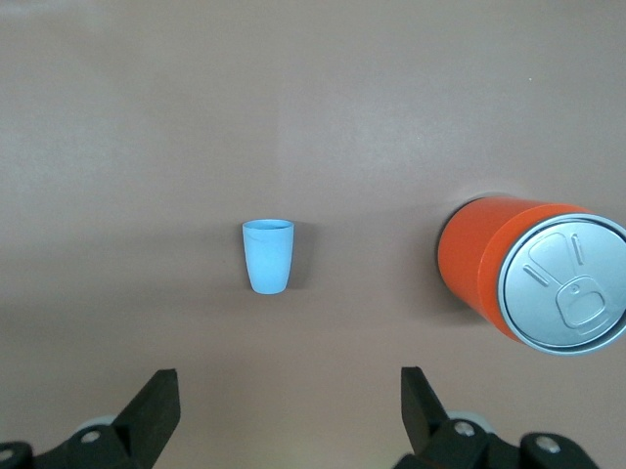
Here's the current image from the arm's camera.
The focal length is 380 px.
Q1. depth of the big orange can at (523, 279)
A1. about 417 millimetres

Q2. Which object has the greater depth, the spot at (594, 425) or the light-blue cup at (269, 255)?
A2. the spot at (594, 425)

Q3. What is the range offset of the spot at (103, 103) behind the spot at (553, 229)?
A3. about 183 millimetres

